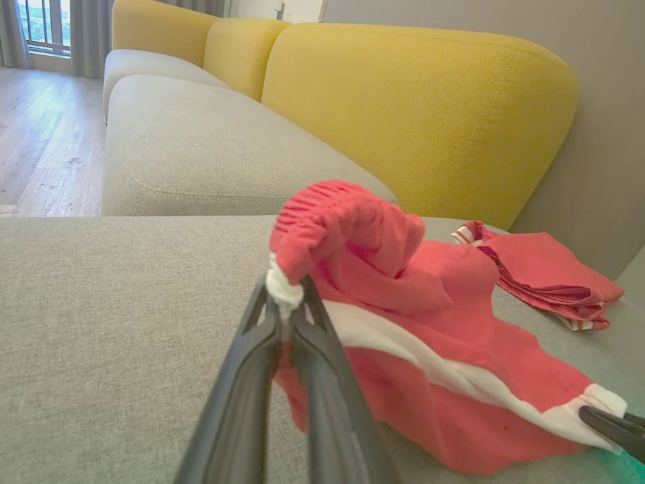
Tell me the distance from the viewpoint to the garment @ (391, 269).
Answer: ~5 inches
What is the distance between the camera and the surface at (65, 70)?
Answer: ~103 inches
How far away from the viewer does the surface at (479, 83) sit?
Answer: ~26 inches
How far back from the lens is the surface at (568, 46)?
Answer: ~32 inches
